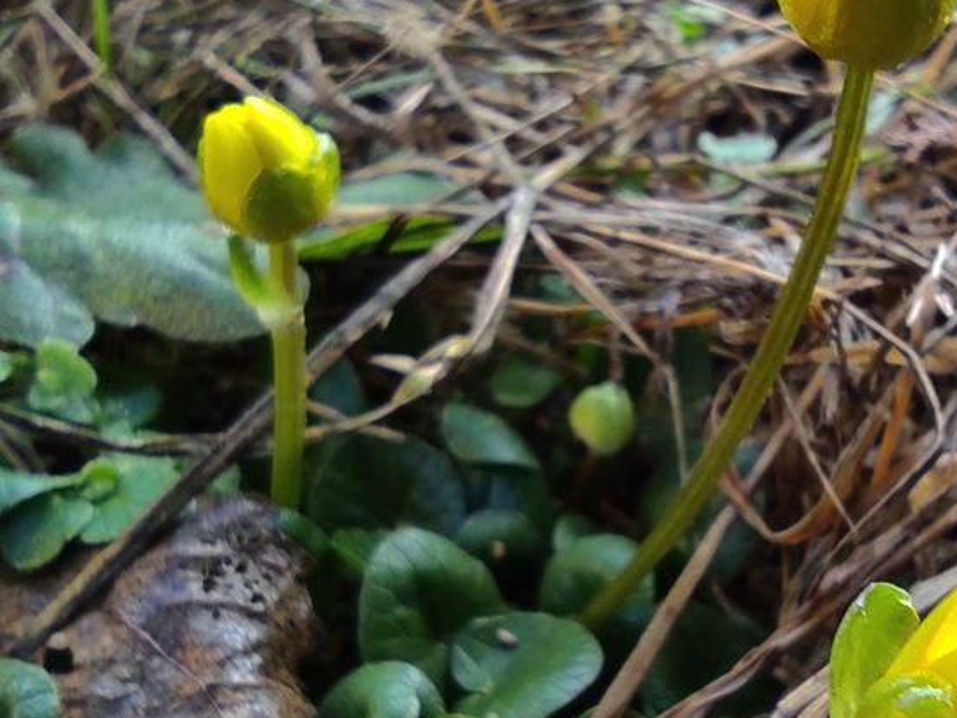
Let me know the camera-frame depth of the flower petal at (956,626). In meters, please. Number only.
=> 0.133
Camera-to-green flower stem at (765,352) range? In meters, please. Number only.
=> 0.157
